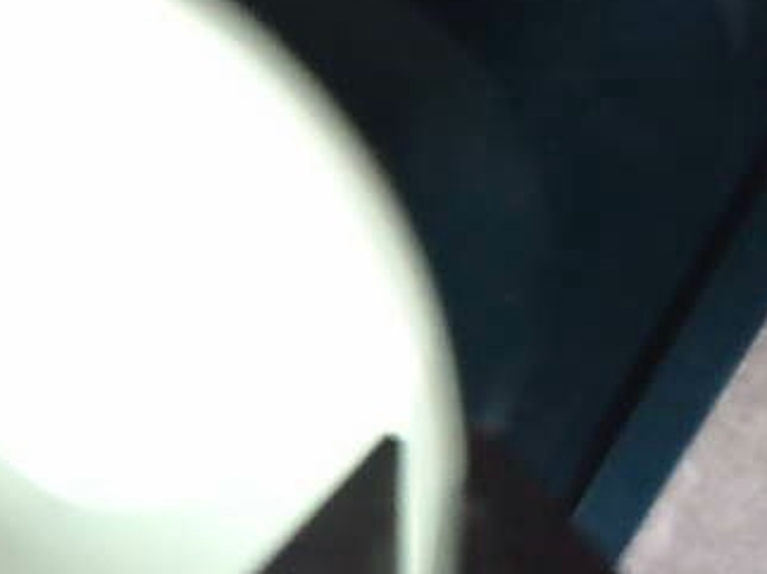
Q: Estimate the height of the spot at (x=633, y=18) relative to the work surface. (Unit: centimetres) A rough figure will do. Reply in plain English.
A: Its height is 0 centimeters.
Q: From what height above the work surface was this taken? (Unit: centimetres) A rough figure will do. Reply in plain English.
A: The camera is at 16 centimeters.
